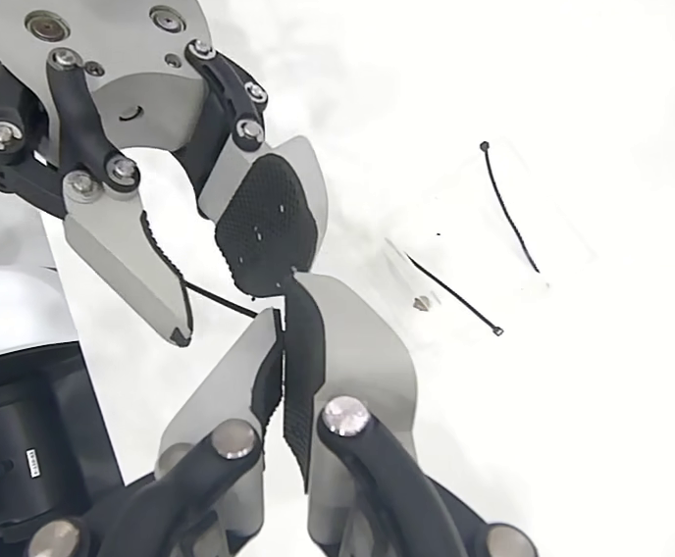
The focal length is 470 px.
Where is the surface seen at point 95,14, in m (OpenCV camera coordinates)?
(-0.075, -0.082, 0.138)

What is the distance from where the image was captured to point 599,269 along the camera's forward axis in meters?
0.329

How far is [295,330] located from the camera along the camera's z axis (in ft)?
0.333

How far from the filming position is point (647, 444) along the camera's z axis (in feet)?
1.051

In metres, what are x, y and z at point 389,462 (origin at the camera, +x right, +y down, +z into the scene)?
(0.008, 0.029, 0.073)

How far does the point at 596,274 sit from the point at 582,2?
199 mm

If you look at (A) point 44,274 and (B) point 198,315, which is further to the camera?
(A) point 44,274

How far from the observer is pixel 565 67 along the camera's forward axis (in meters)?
0.340

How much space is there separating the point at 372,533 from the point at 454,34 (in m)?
0.356

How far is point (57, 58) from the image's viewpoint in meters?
0.123

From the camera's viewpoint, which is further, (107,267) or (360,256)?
(360,256)

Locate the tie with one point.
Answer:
(219, 302)

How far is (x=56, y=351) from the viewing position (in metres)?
0.617

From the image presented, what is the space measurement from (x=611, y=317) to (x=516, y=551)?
0.306 m

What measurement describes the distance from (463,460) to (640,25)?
335mm

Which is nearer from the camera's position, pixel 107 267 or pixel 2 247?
pixel 107 267

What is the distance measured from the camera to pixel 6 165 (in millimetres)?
119

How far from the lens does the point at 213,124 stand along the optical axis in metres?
0.160
